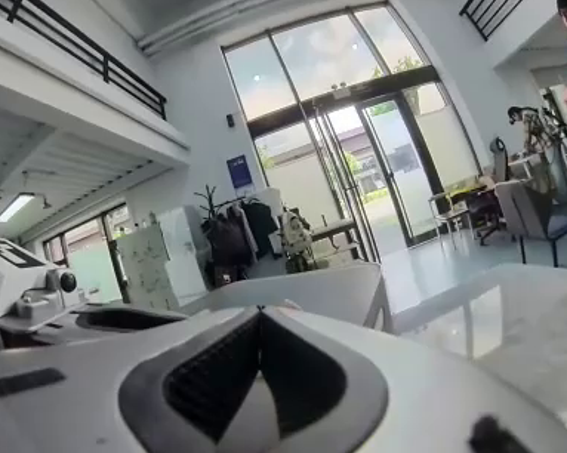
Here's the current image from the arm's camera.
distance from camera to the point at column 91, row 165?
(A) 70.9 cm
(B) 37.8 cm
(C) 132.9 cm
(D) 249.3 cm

D

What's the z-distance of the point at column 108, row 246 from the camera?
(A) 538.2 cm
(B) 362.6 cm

B

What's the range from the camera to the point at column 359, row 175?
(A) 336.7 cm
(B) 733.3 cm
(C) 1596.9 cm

A

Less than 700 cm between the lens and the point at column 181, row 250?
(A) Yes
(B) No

A

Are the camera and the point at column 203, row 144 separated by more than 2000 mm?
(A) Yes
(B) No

A

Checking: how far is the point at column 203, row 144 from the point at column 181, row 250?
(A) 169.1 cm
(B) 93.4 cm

A

